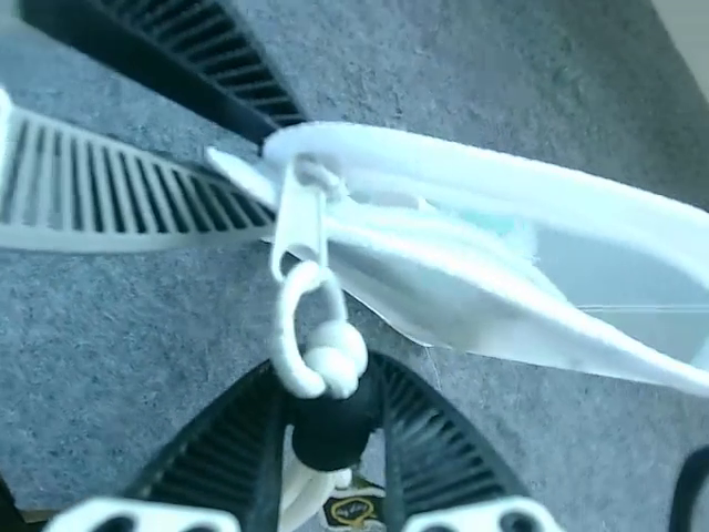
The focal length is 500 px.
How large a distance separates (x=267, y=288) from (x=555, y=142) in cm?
24.1

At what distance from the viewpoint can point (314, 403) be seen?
0.106 meters

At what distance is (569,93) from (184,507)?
1.306ft

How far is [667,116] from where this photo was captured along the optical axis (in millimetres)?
422

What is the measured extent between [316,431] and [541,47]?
0.373 meters

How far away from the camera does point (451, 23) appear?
1.167ft

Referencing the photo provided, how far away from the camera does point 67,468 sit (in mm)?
239

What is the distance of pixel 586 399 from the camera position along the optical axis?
0.357 m

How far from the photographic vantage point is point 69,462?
0.239 metres

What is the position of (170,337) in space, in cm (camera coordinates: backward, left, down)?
(-26.1, 10.4, 3.7)

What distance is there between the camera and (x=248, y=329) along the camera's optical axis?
27.5cm

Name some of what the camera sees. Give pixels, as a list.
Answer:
- pouch [499, 287]

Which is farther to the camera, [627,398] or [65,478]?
[627,398]

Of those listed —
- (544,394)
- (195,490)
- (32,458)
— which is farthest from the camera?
(544,394)

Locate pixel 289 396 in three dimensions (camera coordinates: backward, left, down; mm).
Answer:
(-108, 17, 28)

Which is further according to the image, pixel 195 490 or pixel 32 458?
pixel 32 458

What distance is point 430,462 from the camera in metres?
0.091

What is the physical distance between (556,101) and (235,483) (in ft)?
1.234
